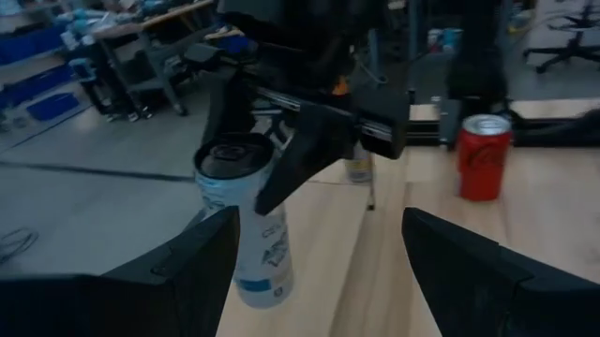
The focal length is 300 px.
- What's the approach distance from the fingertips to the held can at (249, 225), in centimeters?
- 8.3 centimeters.
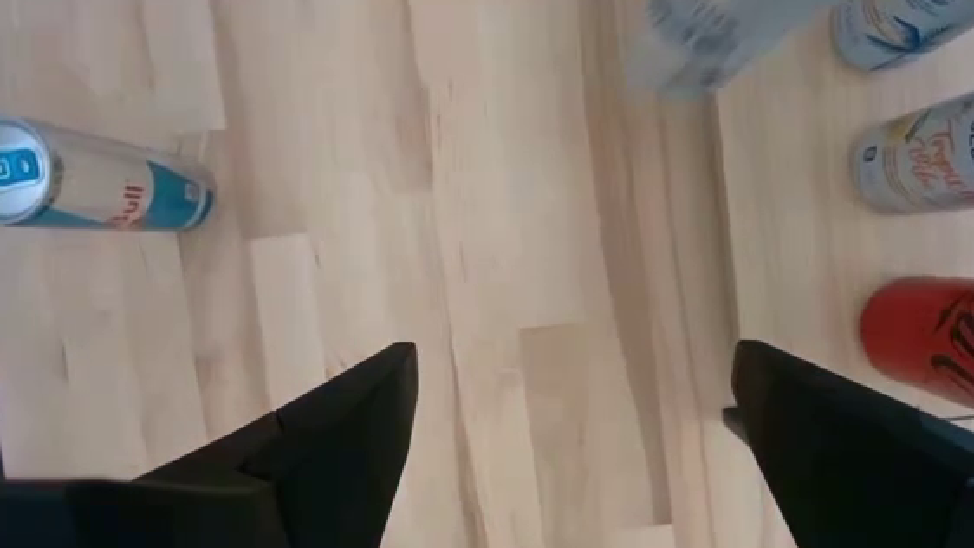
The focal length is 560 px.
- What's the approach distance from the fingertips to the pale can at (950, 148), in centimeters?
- 16.5 centimeters.
